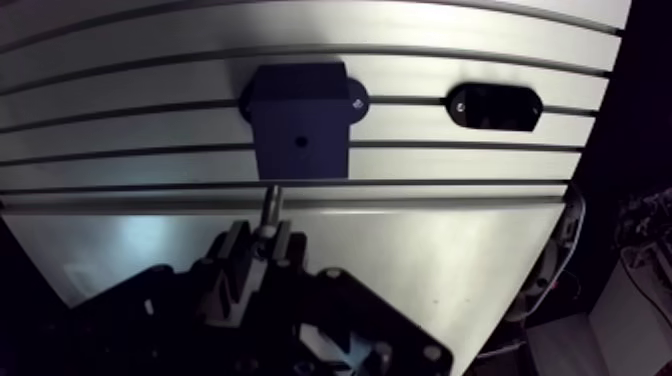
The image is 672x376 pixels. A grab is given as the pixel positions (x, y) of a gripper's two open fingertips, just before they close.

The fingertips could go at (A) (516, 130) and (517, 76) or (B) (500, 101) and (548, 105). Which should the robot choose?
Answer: A

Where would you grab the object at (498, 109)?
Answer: [[506, 135], [508, 70]]

